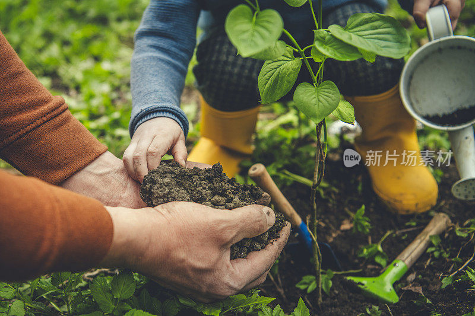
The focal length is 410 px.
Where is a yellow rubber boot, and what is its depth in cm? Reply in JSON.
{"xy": [397, 152], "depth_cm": 62.0}
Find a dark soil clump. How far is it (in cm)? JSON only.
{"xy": [208, 196], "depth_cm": 43.5}
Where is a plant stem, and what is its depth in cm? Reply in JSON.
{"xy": [316, 215], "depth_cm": 46.8}
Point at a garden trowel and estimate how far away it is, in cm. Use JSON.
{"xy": [292, 217], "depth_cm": 49.9}
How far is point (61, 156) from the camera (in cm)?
46.9
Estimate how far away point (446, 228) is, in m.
0.563
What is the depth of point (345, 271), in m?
0.550
